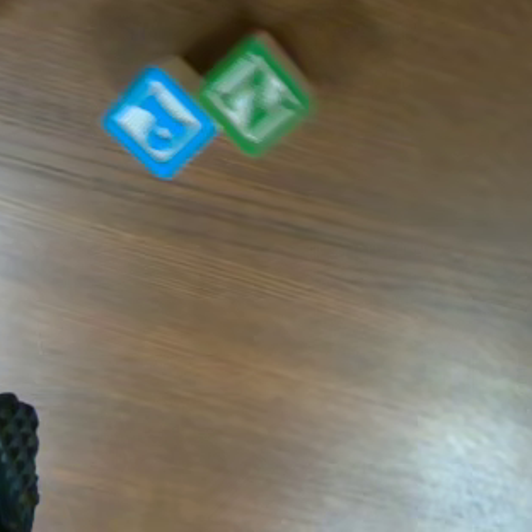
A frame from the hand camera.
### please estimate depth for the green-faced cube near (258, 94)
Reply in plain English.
Looking through the camera, the green-faced cube near (258, 94) is about 18.8 centimetres away.

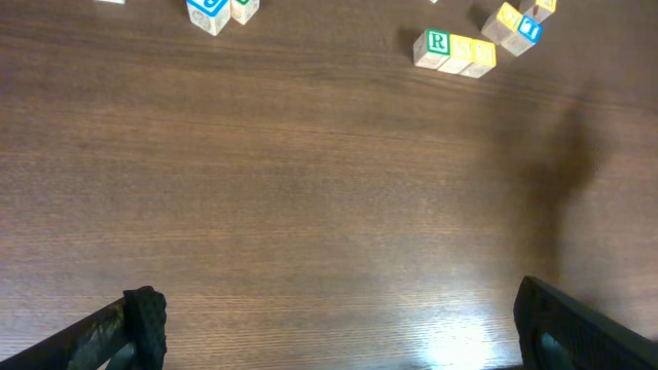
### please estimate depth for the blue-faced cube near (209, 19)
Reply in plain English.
Looking through the camera, the blue-faced cube near (209, 19) is about 31.9 centimetres away.

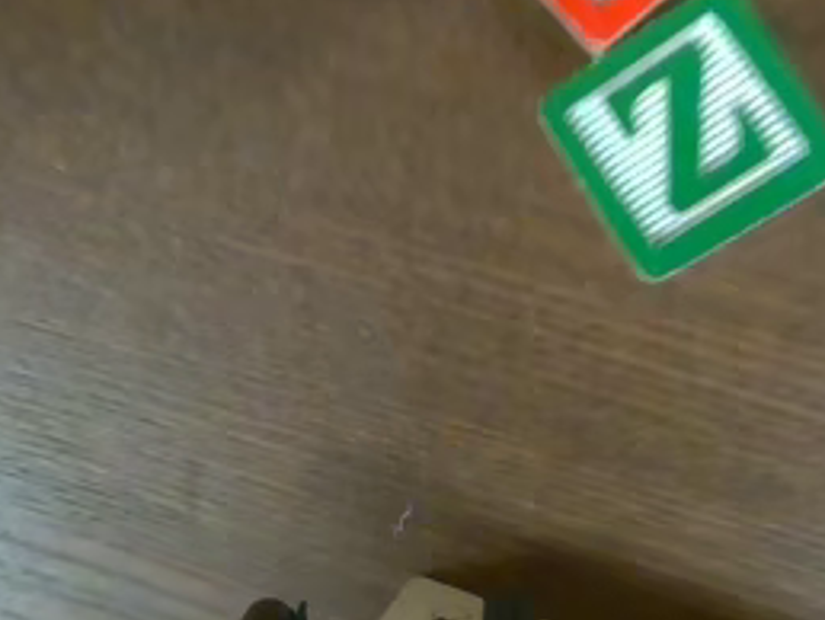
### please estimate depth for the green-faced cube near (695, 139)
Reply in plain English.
Looking through the camera, the green-faced cube near (695, 139) is about 13.7 centimetres away.

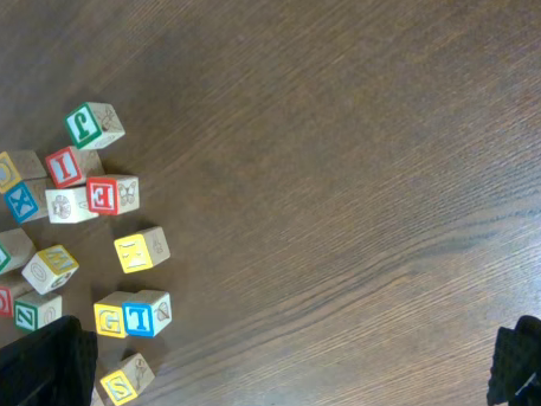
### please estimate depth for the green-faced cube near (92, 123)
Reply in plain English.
Looking through the camera, the green-faced cube near (92, 123) is about 31.4 centimetres away.

